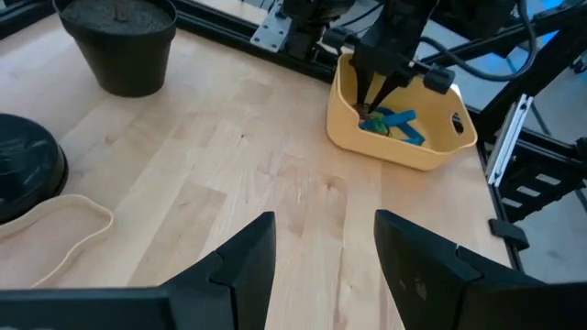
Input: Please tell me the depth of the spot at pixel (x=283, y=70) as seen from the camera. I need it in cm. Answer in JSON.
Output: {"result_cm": 51.7}
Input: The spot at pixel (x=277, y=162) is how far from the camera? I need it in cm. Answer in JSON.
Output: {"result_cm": 38.4}
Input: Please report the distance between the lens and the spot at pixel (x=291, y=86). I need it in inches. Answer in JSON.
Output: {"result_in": 19.5}
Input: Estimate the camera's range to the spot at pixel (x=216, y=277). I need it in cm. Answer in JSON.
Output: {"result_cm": 6.1}
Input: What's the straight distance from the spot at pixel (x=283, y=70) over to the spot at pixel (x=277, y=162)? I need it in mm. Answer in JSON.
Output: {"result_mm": 211}
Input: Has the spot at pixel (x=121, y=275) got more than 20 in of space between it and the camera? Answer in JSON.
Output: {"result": false}
